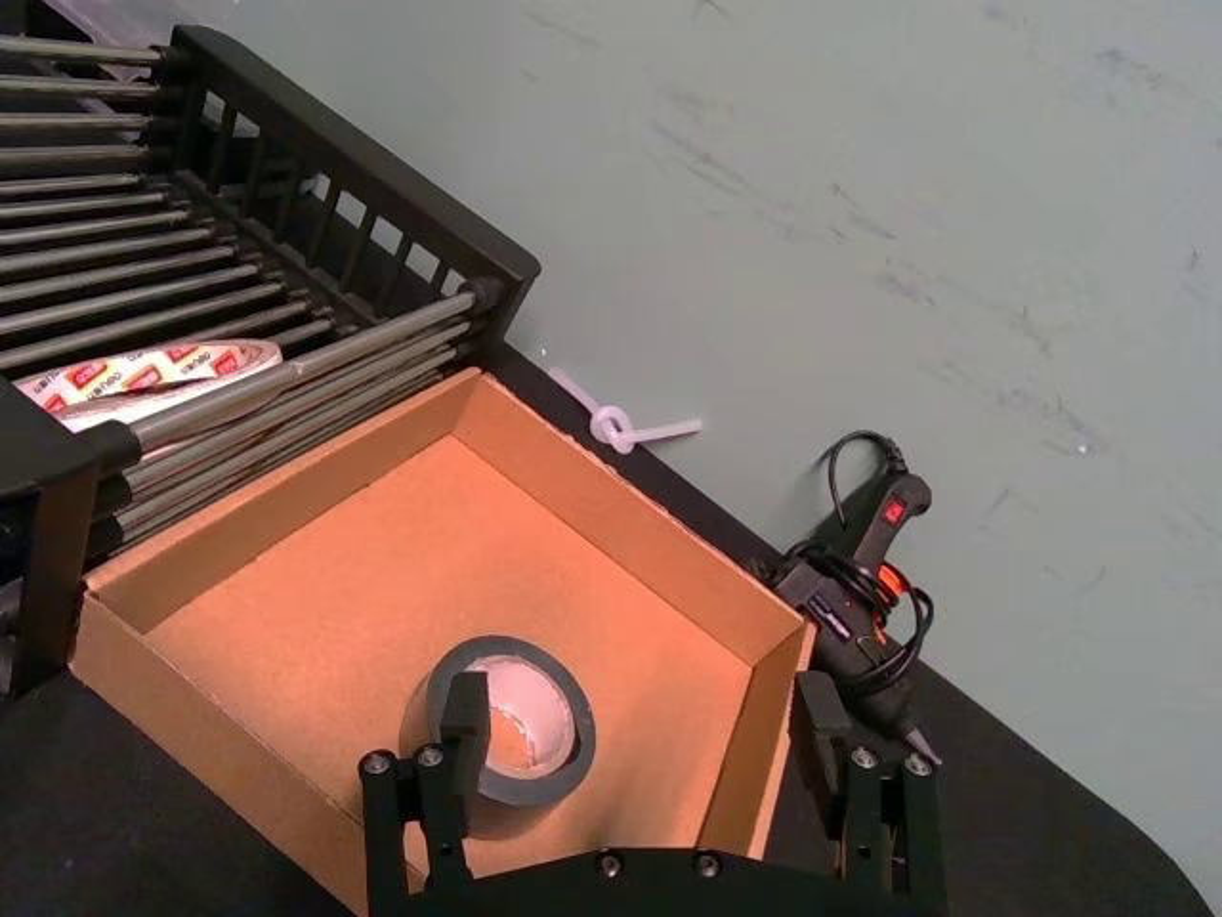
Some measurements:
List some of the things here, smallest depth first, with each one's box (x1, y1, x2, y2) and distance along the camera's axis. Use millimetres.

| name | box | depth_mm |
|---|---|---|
| gray tape roll | [401, 636, 596, 839] | 215 |
| cardboard box | [73, 371, 813, 911] | 249 |
| white red tape roll | [15, 340, 281, 432] | 273 |
| black glue gun | [771, 432, 939, 764] | 365 |
| black metal rack | [0, 27, 540, 695] | 391 |
| white zip tie | [548, 369, 703, 455] | 440 |

